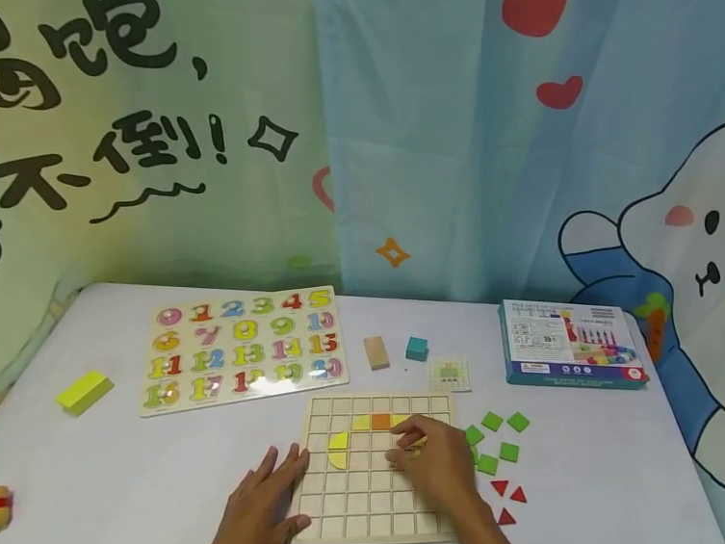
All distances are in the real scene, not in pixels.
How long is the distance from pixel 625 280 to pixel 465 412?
403 millimetres

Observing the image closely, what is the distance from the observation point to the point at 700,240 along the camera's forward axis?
65.7cm

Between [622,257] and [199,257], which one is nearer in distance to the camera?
[622,257]

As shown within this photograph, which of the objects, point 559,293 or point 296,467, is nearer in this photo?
point 296,467

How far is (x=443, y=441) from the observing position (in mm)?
566

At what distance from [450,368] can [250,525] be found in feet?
1.195

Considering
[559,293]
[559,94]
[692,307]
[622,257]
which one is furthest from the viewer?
[559,293]

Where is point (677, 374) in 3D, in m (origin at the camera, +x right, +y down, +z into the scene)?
(0.493, 0.180, 0.686)

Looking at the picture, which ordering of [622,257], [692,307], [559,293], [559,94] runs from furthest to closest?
[559,293]
[622,257]
[692,307]
[559,94]

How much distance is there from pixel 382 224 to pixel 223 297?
30.8 centimetres

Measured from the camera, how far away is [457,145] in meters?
0.609

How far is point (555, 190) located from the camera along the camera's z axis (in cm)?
70.4

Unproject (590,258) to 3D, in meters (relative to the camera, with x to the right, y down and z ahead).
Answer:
(0.408, -0.026, 0.803)

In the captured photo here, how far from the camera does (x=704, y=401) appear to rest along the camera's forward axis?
2.034 feet

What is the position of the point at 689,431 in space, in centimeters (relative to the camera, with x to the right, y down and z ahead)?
(48.4, 26.5, 64.7)

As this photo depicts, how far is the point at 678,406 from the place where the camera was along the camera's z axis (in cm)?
67.7

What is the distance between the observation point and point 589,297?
86.5 centimetres

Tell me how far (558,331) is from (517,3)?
1.754 ft

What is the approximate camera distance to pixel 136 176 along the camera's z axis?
78.1 cm

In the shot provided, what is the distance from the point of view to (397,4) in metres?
0.509

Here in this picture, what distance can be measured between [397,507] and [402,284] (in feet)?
1.383

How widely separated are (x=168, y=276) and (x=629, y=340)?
828 millimetres

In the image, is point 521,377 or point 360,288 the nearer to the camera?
point 521,377
